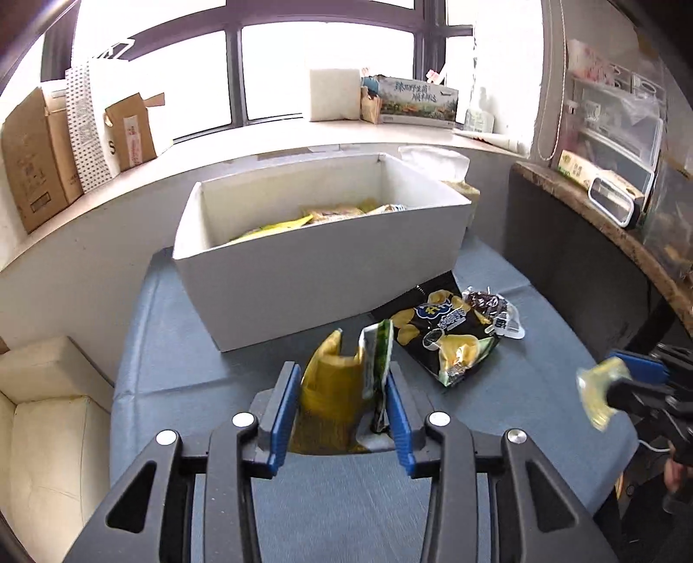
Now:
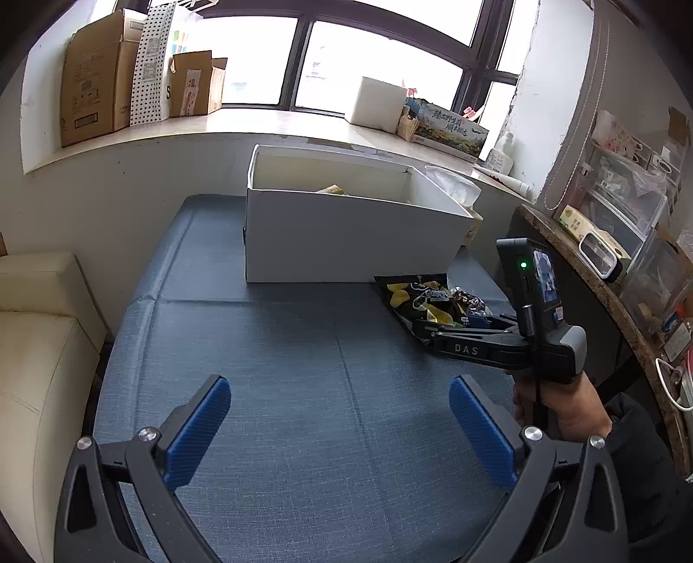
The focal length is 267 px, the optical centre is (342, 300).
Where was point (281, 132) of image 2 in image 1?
[231, 155]
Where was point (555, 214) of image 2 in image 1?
[553, 163]
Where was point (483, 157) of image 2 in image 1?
[461, 119]
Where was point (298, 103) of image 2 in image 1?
[250, 116]
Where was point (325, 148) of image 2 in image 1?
[278, 161]
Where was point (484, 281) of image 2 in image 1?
[499, 267]
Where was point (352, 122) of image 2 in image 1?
[312, 120]
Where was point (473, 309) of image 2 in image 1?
[493, 313]
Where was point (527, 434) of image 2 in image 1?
on the gripper
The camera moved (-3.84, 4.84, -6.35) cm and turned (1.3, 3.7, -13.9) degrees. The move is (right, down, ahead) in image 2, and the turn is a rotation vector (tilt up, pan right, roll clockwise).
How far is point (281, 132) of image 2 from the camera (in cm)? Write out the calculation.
In image 1: (231, 155)
Lens distortion: too large to triangulate
Depth ≈ 43.2 cm
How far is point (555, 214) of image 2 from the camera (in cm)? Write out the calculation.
In image 1: (553, 163)
Lens distortion: too large to triangulate
Depth ≈ 61.9 cm
